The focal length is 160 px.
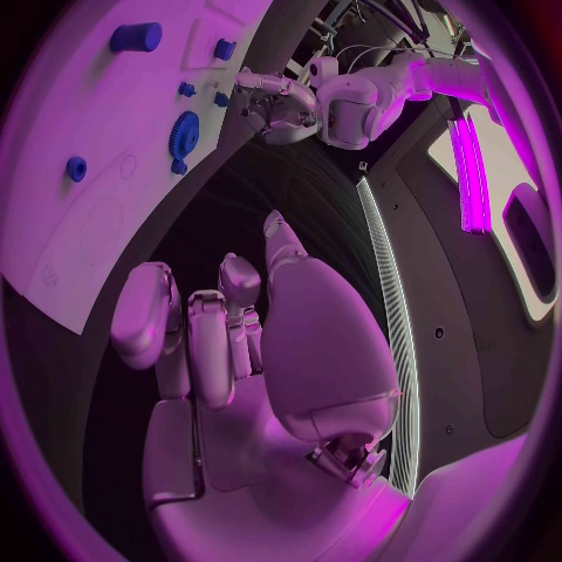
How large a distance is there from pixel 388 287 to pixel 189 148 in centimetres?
178.9

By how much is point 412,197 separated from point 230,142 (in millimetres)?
2225

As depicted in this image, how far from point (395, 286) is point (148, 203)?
1817 mm

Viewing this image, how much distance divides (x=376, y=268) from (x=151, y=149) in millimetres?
1965

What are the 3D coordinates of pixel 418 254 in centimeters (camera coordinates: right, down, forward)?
(144.8, -21.4, 122.3)

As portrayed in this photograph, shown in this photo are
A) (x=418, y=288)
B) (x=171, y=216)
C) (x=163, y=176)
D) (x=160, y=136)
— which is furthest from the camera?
(x=418, y=288)

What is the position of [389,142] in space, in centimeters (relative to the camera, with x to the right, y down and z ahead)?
(210.6, -208.6, 207.9)

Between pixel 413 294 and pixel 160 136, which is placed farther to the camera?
pixel 413 294

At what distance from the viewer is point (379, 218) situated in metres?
1.848

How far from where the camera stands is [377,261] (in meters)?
1.644

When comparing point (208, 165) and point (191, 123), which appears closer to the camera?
point (191, 123)

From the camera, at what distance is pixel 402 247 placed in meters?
1.428

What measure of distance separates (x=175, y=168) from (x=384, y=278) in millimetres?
1856

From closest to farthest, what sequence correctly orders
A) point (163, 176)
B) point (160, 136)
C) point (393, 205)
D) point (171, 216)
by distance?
point (160, 136) → point (163, 176) → point (171, 216) → point (393, 205)

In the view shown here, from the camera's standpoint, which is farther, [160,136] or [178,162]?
[178,162]

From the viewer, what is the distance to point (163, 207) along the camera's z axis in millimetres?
233

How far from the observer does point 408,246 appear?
53.57 inches

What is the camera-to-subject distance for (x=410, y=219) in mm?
1429

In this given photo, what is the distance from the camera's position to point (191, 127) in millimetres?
163

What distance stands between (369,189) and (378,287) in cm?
161.4

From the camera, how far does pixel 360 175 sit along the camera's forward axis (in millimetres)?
2409

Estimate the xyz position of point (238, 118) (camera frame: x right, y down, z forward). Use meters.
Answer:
(-0.109, -0.364, 0.347)

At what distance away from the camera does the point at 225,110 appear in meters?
0.248
